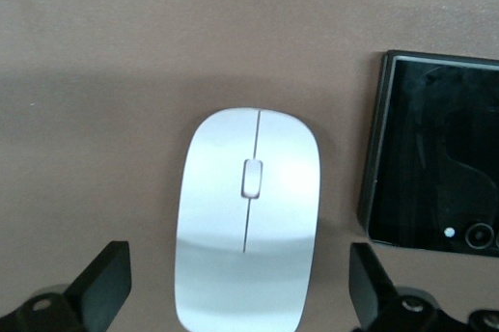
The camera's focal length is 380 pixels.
On the horizontal interval spanning the centers of the white oval mouse located at (247, 237) and the black phone located at (463, 154), which end, left or right, is the white oval mouse located at (247, 237) at?
(A) left
(B) right
Answer:
A
If motion from the white oval mouse located at (247, 237)'s position to the black phone located at (463, 154)'s position continued one more equal step, would it end up to the left or right of the black phone located at (463, 154)?
(A) right
(B) left
Answer:
A
